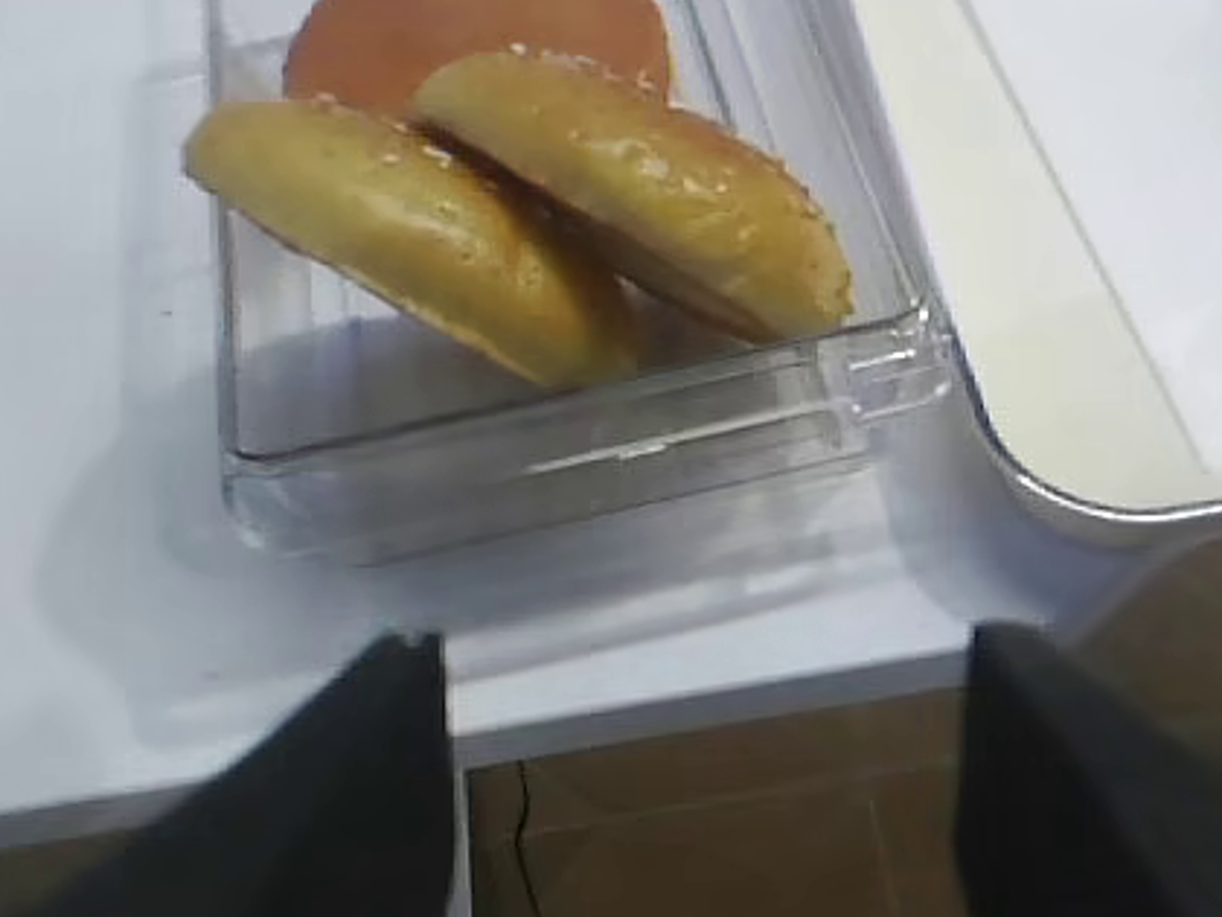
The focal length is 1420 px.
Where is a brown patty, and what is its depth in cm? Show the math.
Pixel: (429, 10)
Edges: (294, 39), (656, 11)
Size in pixels = sqrt((656 - 294)**2 + (39 - 11)**2) = 363 px
Physical size ~ 8.9 cm
Depth = focal length * physical size / size in pixels = 1420 * 8.9 / 363 = 34.8 cm
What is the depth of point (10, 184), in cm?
38.6
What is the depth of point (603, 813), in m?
1.124
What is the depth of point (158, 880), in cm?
7.8
